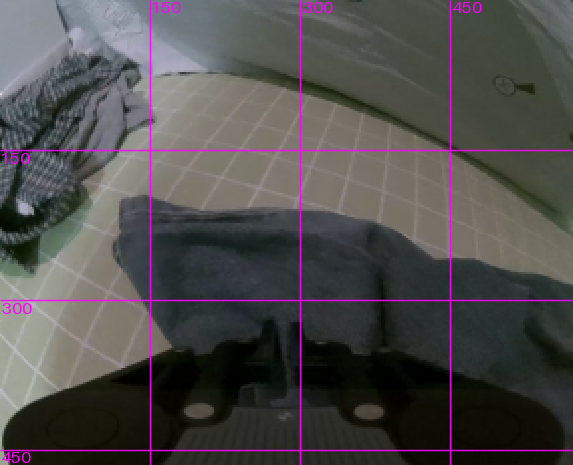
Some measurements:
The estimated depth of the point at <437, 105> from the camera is 0.269m.
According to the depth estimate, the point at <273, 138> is 0.293m from the camera.
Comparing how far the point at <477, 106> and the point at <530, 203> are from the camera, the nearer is the point at <477, 106>.
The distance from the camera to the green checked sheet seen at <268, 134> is 0.296m.
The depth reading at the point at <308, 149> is 0.287m.
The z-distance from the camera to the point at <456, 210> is 0.263m.
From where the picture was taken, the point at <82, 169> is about 0.245m away.
